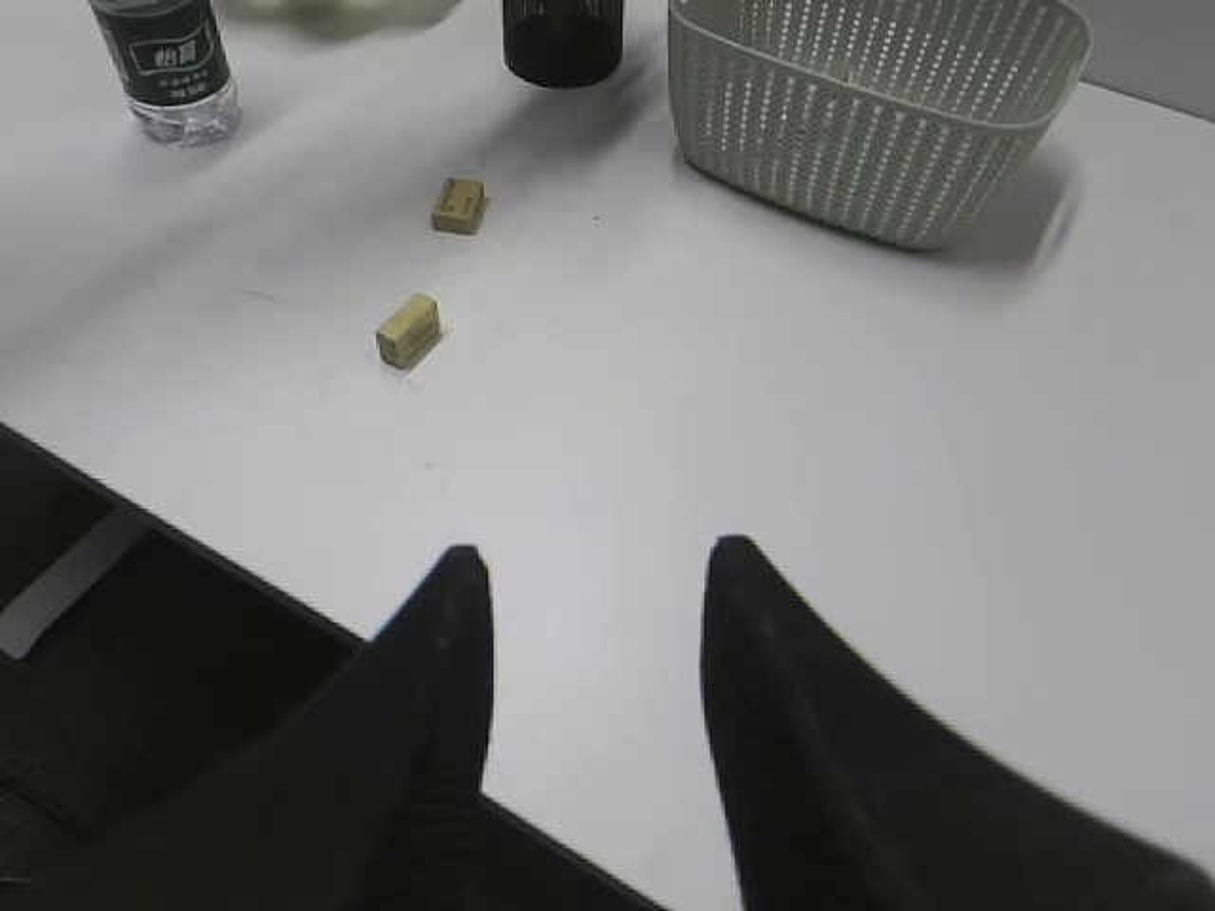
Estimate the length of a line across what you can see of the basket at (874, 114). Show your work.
Actual span ≈ 19.3 cm
Edge pixels: (674, 126), (1050, 126)
Span in the image = 1050 - 674 = 376 px
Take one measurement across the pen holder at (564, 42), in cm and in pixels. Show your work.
Actual span ≈ 7.4 cm
Edge pixels: (504, 44), (621, 44)
Span in the image = 621 - 504 = 117 px
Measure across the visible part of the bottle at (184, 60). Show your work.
Actual span ≈ 5.8 cm
Edge pixels: (120, 79), (224, 49)
Span in the image = √((224 - 120)² + (79 - 49)²) = 108 px
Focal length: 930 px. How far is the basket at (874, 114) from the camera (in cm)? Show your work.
Distance = focal length × actual span / span in the image = 930 × 19.3 / 376 = 47.7 cm
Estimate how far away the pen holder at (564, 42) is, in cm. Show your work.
Distance = focal length × actual span / span in the image = 930 × 7.4 / 117 = 58.8 cm
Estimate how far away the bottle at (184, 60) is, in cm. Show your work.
Distance = focal length × actual span / span in the image = 930 × 5.8 / 108 = 49.9 cm
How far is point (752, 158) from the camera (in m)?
0.509
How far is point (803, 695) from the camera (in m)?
0.083
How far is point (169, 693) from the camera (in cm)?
106.1
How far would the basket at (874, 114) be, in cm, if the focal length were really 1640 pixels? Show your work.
Distance = focal length × actual span / span in the image = 1640 × 19.3 / 376 = 84.2 cm
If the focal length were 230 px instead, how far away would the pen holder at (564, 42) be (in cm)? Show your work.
Distance = focal length × actual span / span in the image = 230 × 7.4 / 117 = 14.5 cm
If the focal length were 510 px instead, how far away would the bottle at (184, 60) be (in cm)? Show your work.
Distance = focal length × actual span / span in the image = 510 × 5.8 / 108 = 27.4 cm
